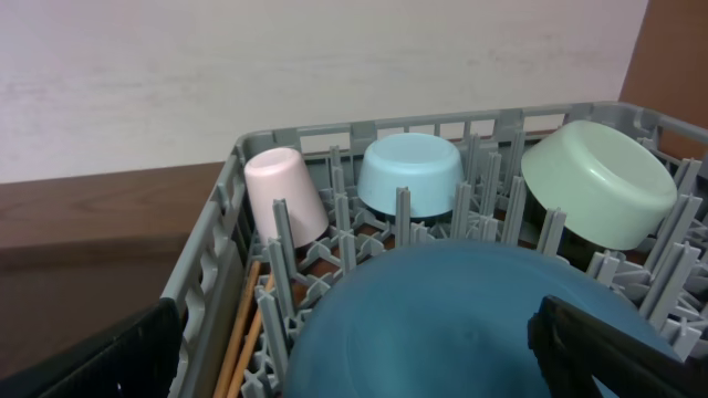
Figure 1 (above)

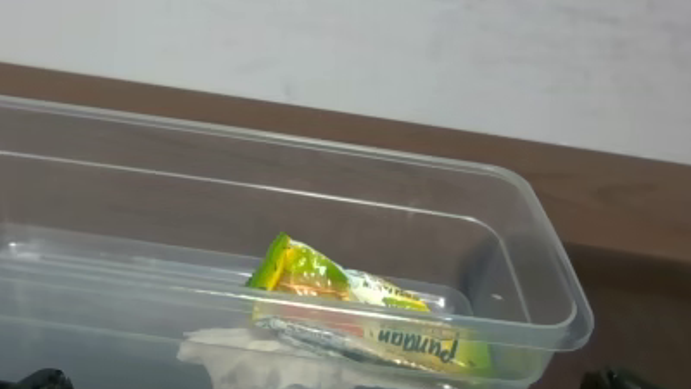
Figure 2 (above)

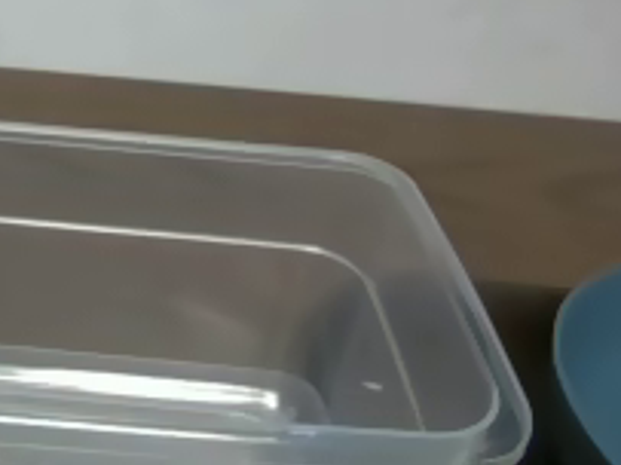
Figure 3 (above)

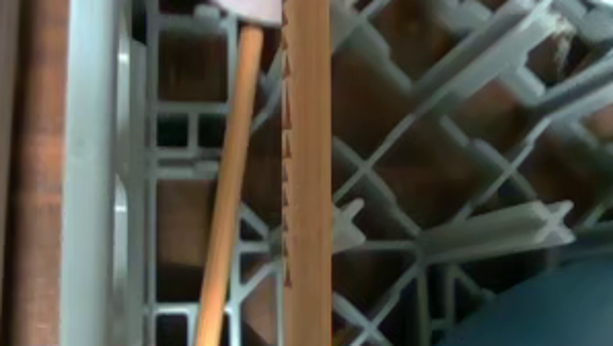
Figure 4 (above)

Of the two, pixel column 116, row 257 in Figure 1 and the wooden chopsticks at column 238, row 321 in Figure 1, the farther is pixel column 116, row 257 in Figure 1.
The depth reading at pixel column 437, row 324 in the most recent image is 227 mm.
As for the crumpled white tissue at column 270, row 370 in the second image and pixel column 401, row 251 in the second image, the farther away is pixel column 401, row 251 in the second image.
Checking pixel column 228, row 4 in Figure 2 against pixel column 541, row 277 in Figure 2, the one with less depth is pixel column 541, row 277 in Figure 2.
